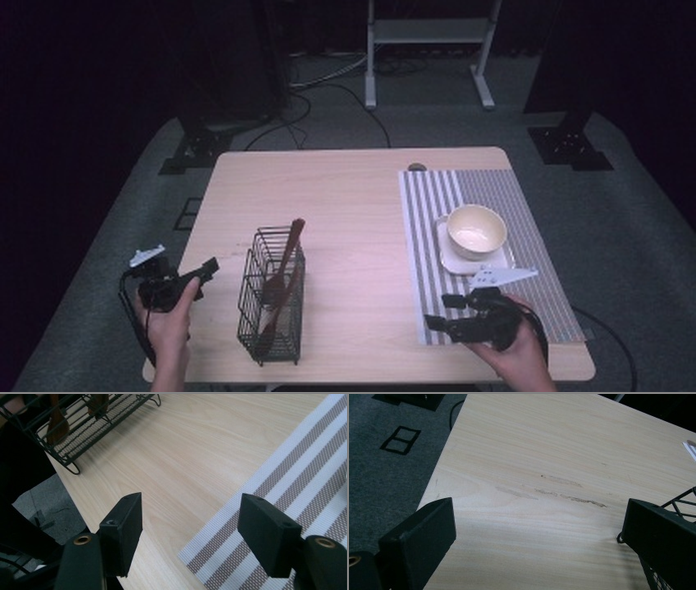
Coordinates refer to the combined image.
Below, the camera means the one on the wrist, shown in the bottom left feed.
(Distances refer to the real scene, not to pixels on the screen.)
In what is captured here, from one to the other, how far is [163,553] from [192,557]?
31mm

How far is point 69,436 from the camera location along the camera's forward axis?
37.8 cm

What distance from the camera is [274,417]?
0.769 feet

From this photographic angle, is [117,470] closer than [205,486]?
No

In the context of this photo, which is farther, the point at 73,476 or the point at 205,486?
the point at 73,476

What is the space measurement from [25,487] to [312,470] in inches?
57.50

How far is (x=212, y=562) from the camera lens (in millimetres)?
167

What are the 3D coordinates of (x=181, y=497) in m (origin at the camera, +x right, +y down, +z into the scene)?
(0.010, 0.006, 0.214)

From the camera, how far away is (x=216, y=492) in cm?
20.3

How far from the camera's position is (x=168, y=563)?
17.8 centimetres

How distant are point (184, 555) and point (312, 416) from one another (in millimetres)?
228

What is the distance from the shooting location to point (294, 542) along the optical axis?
67mm

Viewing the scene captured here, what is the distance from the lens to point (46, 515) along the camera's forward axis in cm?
123.6

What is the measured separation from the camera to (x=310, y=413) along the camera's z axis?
8.69 inches

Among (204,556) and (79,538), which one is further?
(204,556)

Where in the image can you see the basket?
(82,418)

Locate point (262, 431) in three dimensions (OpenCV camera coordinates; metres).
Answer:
(0.115, -0.079, 0.229)

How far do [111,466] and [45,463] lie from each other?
1100 millimetres
